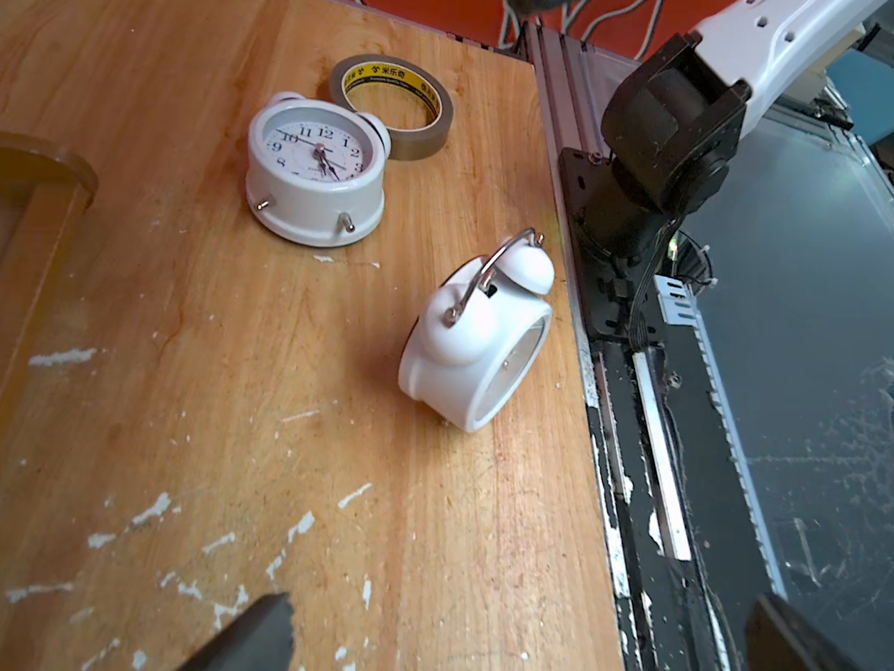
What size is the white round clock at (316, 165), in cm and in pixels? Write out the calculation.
Real span ≈ 9.4 cm
Edges: (308, 245), (323, 101)
Span in pixels = √((323 - 308)² + (245 - 101)²) = 145 px
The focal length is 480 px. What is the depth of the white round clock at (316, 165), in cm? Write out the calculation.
Depth = focal length × real span / span in pixels = 480 × 9.4 / 145 = 31.1 cm
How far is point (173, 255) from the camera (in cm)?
28.5
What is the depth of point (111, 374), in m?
0.244
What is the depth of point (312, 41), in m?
0.423
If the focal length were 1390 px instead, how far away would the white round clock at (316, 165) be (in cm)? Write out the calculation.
Depth = focal length × real span / span in pixels = 1390 × 9.4 / 145 = 90.1 cm
